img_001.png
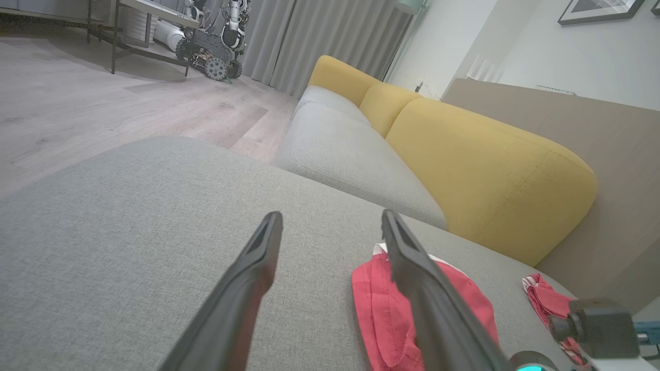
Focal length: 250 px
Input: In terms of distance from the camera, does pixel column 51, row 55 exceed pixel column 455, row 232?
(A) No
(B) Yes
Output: (B) Yes
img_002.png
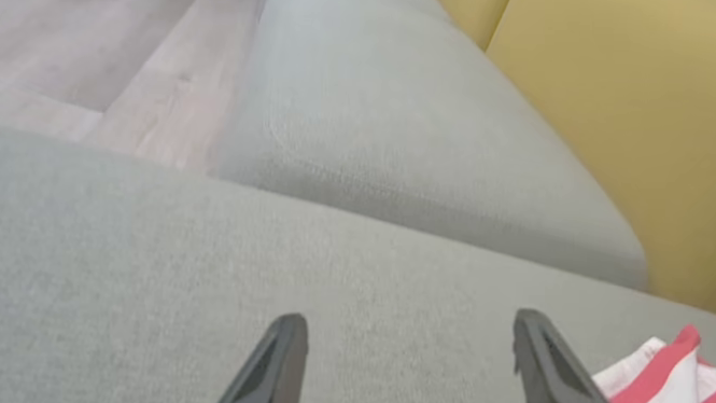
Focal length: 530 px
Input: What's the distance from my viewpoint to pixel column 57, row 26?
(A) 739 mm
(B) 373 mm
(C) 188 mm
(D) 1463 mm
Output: (D) 1463 mm
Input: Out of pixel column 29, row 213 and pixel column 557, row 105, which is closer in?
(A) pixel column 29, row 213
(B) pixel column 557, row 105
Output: (A) pixel column 29, row 213
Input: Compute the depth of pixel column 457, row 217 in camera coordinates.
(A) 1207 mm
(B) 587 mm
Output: (B) 587 mm
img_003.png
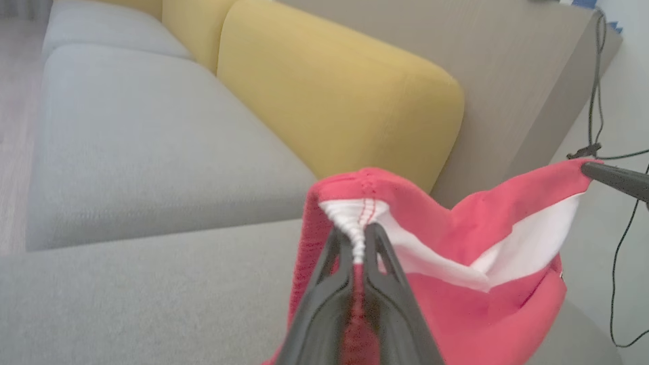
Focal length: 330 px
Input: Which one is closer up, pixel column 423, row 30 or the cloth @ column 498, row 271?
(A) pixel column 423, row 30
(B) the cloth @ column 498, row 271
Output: (B) the cloth @ column 498, row 271
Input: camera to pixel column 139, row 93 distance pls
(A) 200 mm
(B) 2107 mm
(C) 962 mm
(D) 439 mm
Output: (C) 962 mm
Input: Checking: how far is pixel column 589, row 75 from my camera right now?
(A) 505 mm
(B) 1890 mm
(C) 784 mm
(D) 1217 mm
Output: (C) 784 mm
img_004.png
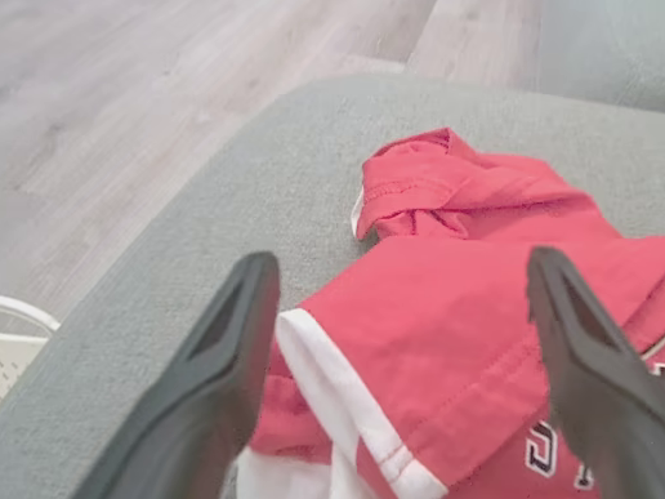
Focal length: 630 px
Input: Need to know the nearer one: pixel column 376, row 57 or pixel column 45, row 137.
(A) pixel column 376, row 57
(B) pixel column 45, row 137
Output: (B) pixel column 45, row 137
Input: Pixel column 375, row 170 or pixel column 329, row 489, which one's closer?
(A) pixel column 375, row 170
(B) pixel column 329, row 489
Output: (B) pixel column 329, row 489
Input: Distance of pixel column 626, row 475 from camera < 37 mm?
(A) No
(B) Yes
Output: (A) No
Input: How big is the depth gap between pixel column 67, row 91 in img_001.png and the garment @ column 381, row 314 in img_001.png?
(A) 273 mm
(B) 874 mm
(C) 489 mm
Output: (B) 874 mm
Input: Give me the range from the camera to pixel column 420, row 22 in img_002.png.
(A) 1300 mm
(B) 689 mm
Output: (A) 1300 mm
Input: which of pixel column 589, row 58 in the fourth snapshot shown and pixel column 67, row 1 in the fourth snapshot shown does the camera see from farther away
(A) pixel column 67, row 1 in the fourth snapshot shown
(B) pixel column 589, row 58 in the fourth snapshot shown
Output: (A) pixel column 67, row 1 in the fourth snapshot shown
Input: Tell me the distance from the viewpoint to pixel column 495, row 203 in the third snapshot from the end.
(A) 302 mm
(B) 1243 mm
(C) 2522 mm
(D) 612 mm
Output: (D) 612 mm
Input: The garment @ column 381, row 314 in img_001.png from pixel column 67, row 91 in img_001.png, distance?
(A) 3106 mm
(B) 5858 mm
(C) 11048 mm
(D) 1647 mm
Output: (D) 1647 mm
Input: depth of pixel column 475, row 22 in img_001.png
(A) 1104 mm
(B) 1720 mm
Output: (B) 1720 mm
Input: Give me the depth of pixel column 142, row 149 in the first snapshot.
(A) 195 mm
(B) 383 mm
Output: (B) 383 mm
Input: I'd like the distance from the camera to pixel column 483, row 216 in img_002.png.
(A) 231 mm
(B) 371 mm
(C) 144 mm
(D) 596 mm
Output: (D) 596 mm
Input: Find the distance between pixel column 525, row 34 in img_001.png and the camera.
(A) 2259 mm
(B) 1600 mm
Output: (B) 1600 mm
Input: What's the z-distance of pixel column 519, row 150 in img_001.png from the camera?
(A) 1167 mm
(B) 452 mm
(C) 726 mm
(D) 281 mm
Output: (C) 726 mm
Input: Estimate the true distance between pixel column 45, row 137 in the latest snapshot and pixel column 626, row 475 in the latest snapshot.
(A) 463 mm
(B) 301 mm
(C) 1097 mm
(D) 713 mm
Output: (C) 1097 mm
